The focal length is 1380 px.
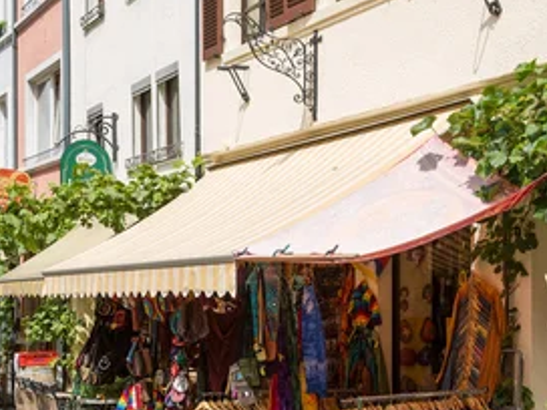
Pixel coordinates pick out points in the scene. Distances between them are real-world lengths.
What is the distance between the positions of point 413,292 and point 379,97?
69.8 inches

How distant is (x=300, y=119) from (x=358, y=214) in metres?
4.07

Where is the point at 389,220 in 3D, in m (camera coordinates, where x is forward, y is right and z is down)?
(9.33, 0.77, 0.10)

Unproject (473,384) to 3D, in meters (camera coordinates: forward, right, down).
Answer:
(10.01, 1.42, 1.28)

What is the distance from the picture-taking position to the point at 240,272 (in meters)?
10.3

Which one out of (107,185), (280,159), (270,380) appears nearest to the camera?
(270,380)

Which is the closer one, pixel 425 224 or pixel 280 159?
pixel 425 224

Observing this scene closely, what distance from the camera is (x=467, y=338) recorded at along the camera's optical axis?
1016 cm

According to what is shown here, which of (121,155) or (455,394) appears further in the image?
(121,155)

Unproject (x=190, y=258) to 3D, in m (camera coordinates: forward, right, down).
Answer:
(10.35, -0.62, 0.40)

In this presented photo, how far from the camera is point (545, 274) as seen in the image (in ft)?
32.8

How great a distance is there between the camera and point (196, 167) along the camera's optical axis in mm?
15941

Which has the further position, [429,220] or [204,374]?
[204,374]

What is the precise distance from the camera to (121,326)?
15.5 metres

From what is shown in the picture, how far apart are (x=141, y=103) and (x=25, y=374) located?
429cm

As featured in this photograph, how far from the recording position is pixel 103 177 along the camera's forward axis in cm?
1708

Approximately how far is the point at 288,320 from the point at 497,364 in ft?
5.67

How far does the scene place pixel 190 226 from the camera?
12452mm

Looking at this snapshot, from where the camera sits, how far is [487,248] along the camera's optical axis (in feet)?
32.9

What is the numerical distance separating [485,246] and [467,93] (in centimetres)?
122

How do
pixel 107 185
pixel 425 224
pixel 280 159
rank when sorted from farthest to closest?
pixel 107 185
pixel 280 159
pixel 425 224

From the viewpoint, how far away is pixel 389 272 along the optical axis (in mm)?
12400

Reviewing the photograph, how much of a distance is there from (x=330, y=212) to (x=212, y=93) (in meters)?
6.25
